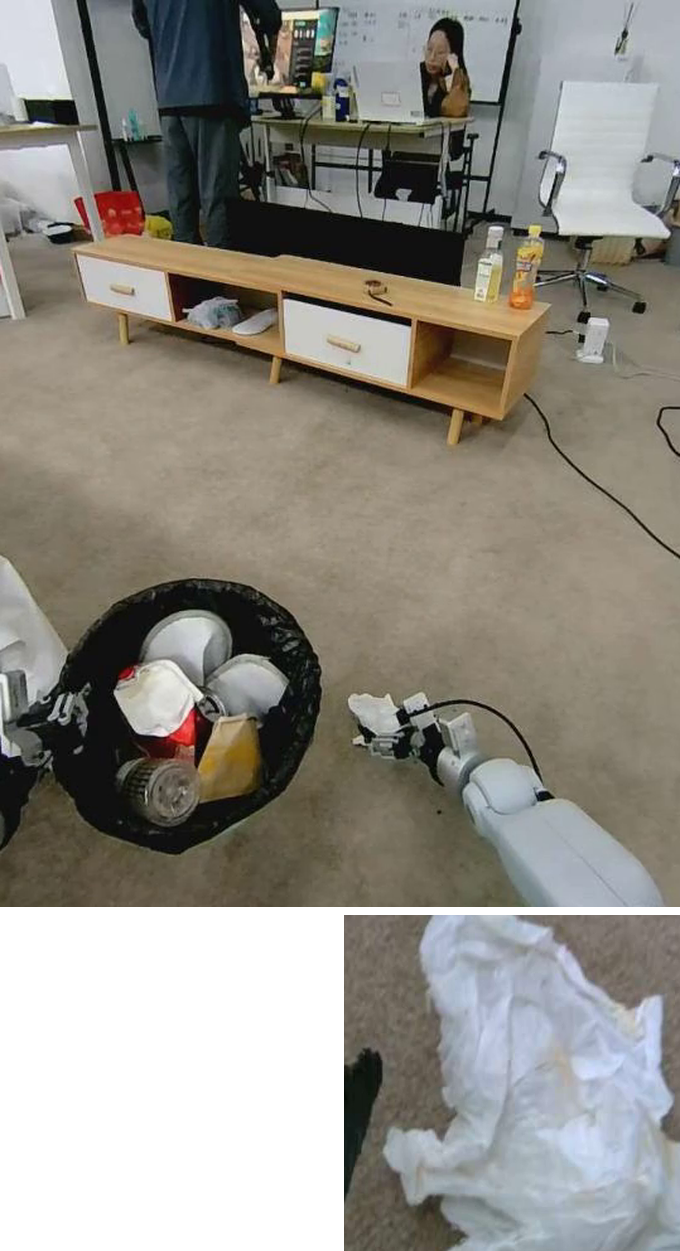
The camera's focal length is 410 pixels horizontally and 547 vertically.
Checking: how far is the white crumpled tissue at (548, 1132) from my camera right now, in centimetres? 11.8
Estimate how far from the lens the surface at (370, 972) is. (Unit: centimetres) 17.3
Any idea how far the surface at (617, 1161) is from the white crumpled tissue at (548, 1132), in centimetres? 2.0
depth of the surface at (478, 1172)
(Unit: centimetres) 11.7
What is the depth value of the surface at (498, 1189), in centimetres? 11.4
